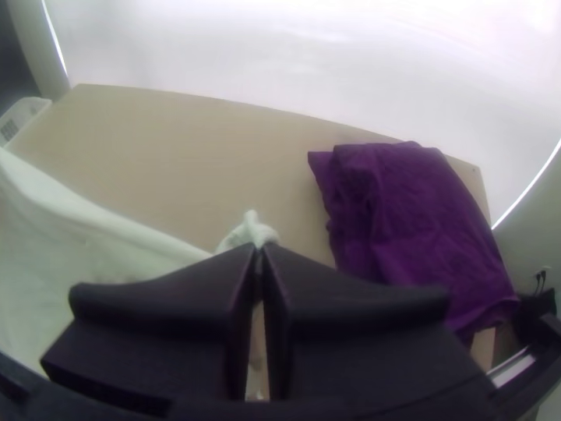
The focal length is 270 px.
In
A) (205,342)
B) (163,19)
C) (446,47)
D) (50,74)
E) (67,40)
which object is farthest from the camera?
(50,74)

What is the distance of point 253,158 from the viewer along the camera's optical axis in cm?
45.5

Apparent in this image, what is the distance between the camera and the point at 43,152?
46.0 centimetres

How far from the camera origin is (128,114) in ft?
1.75

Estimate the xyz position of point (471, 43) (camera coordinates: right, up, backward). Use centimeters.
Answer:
(40.4, 32.0, -36.0)

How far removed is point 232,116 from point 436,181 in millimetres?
405

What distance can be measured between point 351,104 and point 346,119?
0.05 meters

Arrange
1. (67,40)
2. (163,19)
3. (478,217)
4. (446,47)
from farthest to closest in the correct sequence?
(67,40), (163,19), (446,47), (478,217)

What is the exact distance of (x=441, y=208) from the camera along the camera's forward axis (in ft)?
0.98

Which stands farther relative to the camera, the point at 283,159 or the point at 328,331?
the point at 283,159

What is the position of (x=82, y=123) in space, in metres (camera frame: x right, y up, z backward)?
(-0.507, 0.209, -0.521)

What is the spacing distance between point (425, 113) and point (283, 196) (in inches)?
16.05

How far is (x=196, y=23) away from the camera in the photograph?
20.59 inches

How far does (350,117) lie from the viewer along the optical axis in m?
0.61

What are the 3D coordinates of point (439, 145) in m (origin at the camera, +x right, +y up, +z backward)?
(0.407, 0.151, -0.577)

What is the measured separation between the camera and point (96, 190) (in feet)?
1.31

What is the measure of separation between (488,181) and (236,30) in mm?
789

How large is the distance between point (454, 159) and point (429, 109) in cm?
13.5

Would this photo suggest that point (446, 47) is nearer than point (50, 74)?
Yes

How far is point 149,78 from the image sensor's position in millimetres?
715

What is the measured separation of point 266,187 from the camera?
42.1 centimetres

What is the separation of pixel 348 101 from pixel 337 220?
36.6 cm

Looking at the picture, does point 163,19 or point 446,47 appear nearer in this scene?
point 446,47
